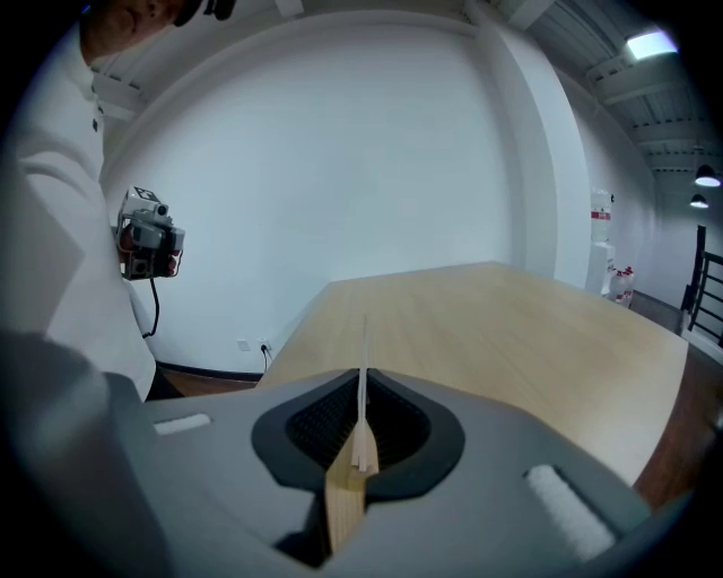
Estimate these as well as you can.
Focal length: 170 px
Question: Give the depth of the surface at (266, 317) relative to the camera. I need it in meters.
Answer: roughly 1.06 metres

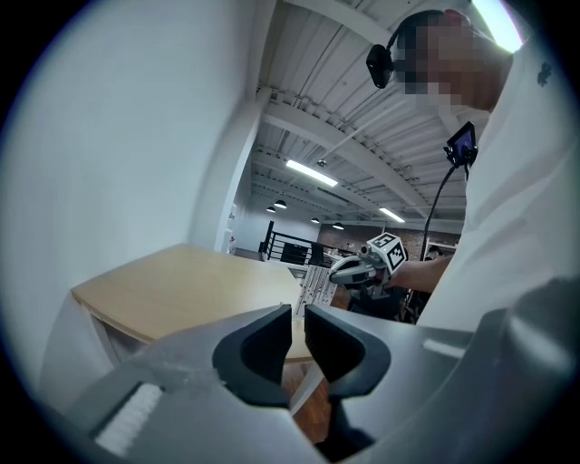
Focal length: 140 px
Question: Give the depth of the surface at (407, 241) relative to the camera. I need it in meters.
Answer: roughly 3.93 metres

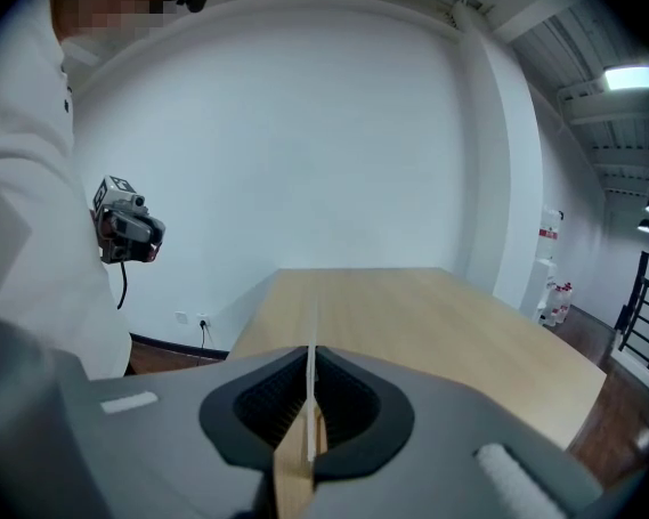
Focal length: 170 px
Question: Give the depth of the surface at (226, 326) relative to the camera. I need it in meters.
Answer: roughly 1.07 metres

